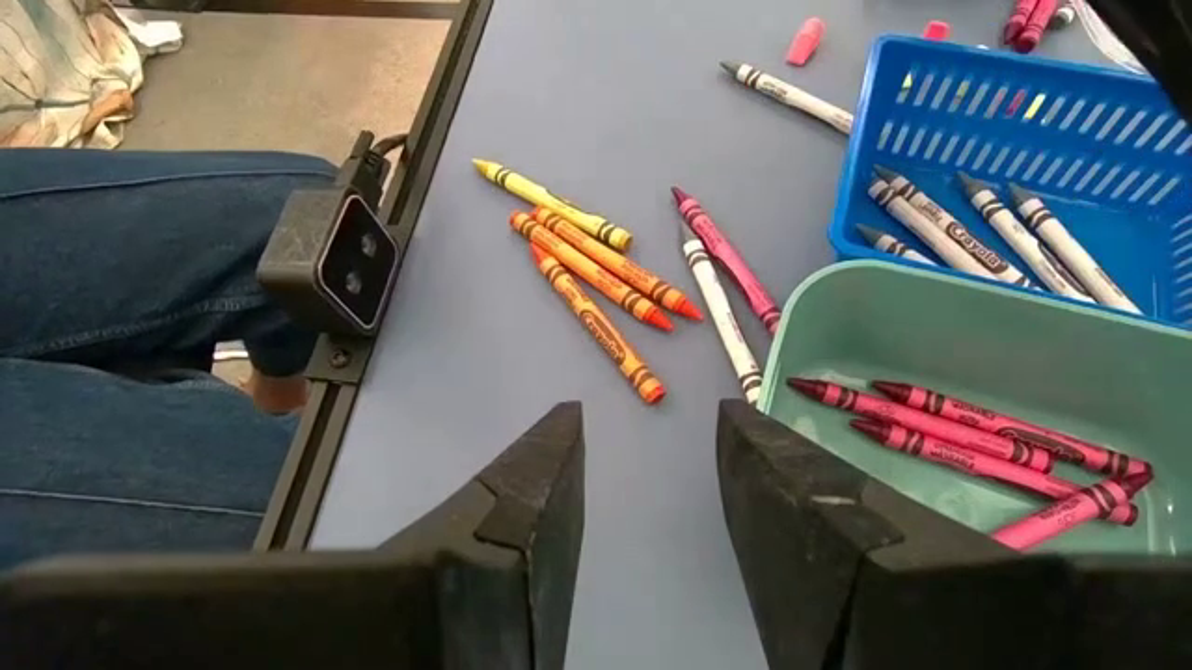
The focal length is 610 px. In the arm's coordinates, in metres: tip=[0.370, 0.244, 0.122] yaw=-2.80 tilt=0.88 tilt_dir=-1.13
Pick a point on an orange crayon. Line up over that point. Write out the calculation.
Orange crayon: at (636, 304)
Going straight down, the gripper lands at: (667, 558)
Offset right in the picture: about -0.007 m
Offset up in the picture: about 0.100 m
Picture right, in the arm's axes = (cos(yaw), sin(yaw)) = (cos(-2.80), sin(-2.80)) = (-0.942, -0.335)
Picture up, in the arm's axes = (-sin(yaw), cos(yaw)) = (0.335, -0.942)
Move = offset right * picture right + offset up * picture up = -0.007 * (-0.942, -0.335) + 0.100 * (0.335, -0.942) = (0.040, -0.092) m
New position = tip + move = (0.370, 0.244) + (0.040, -0.092) = (0.410, 0.152) m
Length of the move = sqrt(0.040^2 + (-0.092)^2) = 0.100 m
Already lined up (within 0.02 m)? 0.100 >= 0.02, so no
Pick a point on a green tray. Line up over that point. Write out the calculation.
Green tray: at (1070, 365)
Going straight down, the gripper lands at: (667, 558)
Offset right in the picture: about 0.138 m
Offset up in the picture: about 0.054 m
Picture right, in the arm's axes = (cos(yaw), sin(yaw)) = (cos(-2.80), sin(-2.80)) = (-0.942, -0.335)
Picture up, in the arm's axes = (-sin(yaw), cos(yaw)) = (0.335, -0.942)
Move = offset right * picture right + offset up * picture up = 0.138 * (-0.942, -0.335) + 0.054 * (0.335, -0.942) = (-0.112, -0.097) m
New position = tip + move = (0.370, 0.244) + (-0.112, -0.097) = (0.258, 0.147) m
Length of the move = sqrt((-0.112)^2 + (-0.097)^2) = 0.148 m
Already lined up (within 0.02 m)? 0.148 >= 0.02, so no
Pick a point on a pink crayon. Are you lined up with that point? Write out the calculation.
Pink crayon: at (826, 391)
Going straight down, the gripper lands at: (667, 558)
Offset right in the picture: about 0.063 m
Offset up in the picture: about 0.057 m
Picture right, in the arm's axes = (cos(yaw), sin(yaw)) = (cos(-2.80), sin(-2.80)) = (-0.942, -0.335)
Picture up, in the arm's axes = (-sin(yaw), cos(yaw)) = (0.335, -0.942)
Move = offset right * picture right + offset up * picture up = 0.063 * (-0.942, -0.335) + 0.057 * (0.335, -0.942) = (-0.040, -0.075) m
New position = tip + move = (0.370, 0.244) + (-0.040, -0.075) = (0.330, 0.169) m
Length of the move = sqrt((-0.040)^2 + (-0.075)^2) = 0.085 m
Lined up (within 0.02 m)? 0.085 >= 0.02, so no
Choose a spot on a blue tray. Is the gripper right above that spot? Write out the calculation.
Blue tray: at (1070, 129)
Going straight down, the gripper lands at: (667, 558)
Offset right in the picture: about 0.173 m
Offset up in the picture: about 0.157 m
Picture right, in the arm's axes = (cos(yaw), sin(yaw)) = (cos(-2.80), sin(-2.80)) = (-0.942, -0.335)
Picture up, in the arm's axes = (-sin(yaw), cos(yaw)) = (0.335, -0.942)
Move = offset right * picture right + offset up * picture up = 0.173 * (-0.942, -0.335) + 0.157 * (0.335, -0.942) = (-0.110, -0.206) m
New position = tip + move = (0.370, 0.244) + (-0.110, -0.206) = (0.260, 0.038) m
Length of the move = sqrt((-0.110)^2 + (-0.206)^2) = 0.234 m
Lined up (within 0.02 m)? 0.234 >= 0.02, so no
